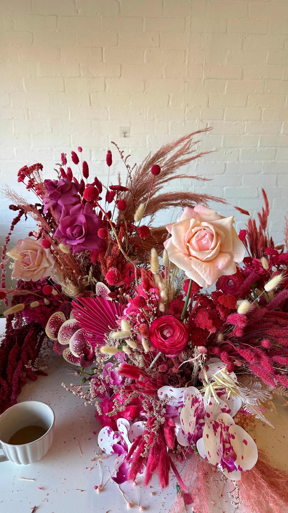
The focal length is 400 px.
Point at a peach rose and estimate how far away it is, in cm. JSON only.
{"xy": [204, 244], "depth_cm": 50.9}
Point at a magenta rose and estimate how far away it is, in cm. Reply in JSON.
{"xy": [79, 228], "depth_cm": 72.0}
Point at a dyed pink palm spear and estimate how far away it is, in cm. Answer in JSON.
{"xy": [97, 317], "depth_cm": 65.6}
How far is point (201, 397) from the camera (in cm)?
58.1
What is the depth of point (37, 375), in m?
0.84
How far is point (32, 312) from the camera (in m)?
0.85
